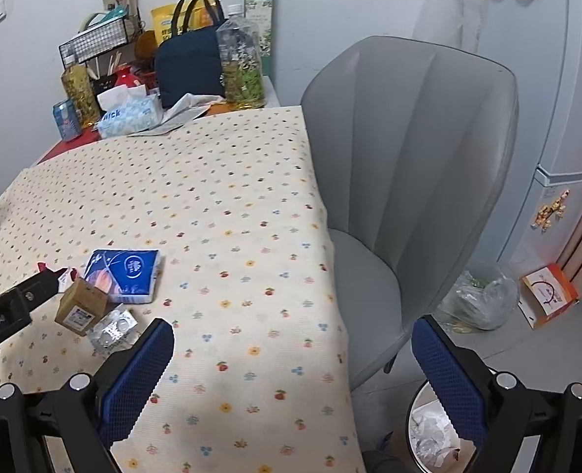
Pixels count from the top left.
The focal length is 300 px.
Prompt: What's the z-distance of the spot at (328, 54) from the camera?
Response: 89.8 cm

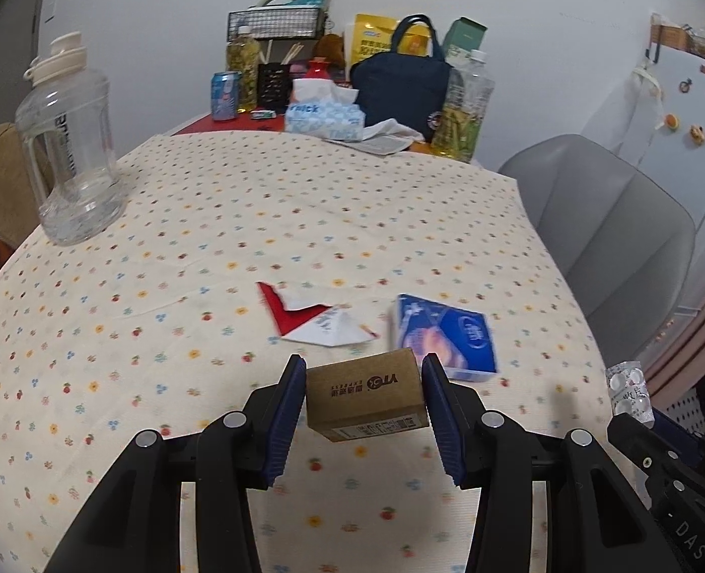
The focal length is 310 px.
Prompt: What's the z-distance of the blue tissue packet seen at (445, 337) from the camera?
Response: 19.4 cm

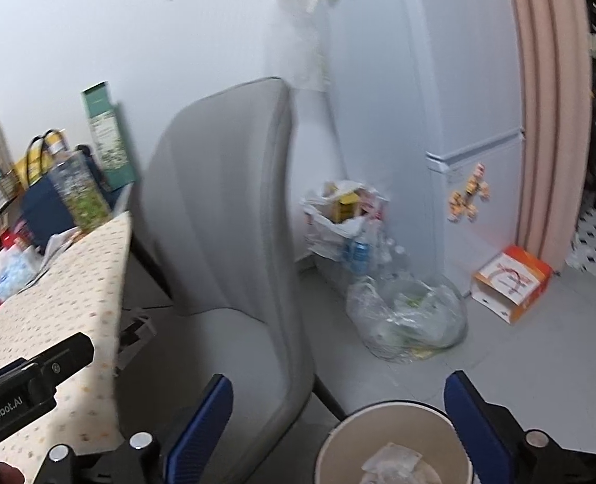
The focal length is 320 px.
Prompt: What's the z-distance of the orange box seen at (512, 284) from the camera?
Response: 92.2 cm

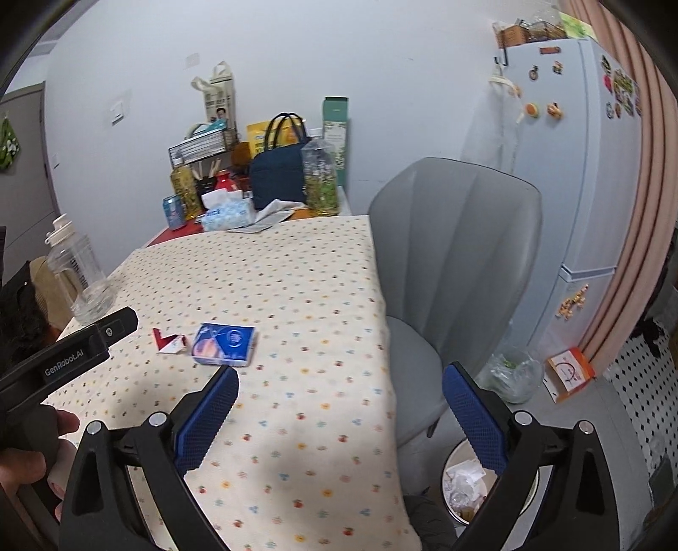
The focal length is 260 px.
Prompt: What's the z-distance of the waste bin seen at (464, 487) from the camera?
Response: 49.3 cm

